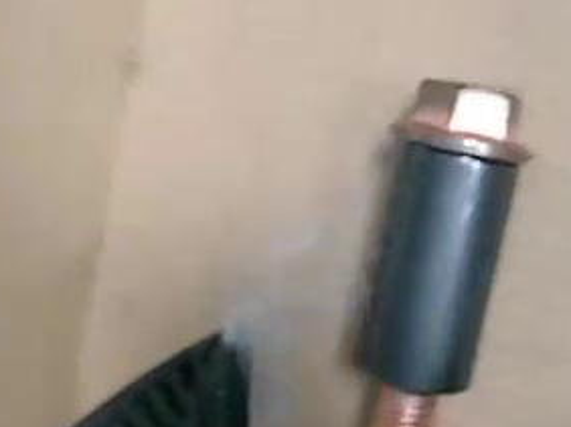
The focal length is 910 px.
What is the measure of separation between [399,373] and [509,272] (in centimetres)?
2.4

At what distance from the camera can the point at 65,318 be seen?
0.180 m

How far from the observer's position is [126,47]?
7.01 inches

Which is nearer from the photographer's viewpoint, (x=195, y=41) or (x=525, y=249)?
(x=525, y=249)

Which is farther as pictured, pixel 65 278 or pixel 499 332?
pixel 65 278

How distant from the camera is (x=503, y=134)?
0.438 ft

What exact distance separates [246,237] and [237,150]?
0.016 meters

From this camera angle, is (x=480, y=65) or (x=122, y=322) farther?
(x=122, y=322)

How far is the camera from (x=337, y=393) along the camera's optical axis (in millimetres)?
158

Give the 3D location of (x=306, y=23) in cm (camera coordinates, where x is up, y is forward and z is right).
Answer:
(3.5, 16.4, 0.4)

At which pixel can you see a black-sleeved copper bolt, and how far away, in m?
[440, 270], 0.133 m

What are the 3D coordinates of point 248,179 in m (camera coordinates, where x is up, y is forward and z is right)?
(0.006, 0.170, -0.007)

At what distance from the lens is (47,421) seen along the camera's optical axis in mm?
180

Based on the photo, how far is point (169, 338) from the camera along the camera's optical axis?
17.6 cm

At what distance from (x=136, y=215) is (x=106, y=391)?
0.035 meters

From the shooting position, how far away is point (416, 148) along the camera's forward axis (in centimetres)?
13.5

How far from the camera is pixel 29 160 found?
0.544 feet
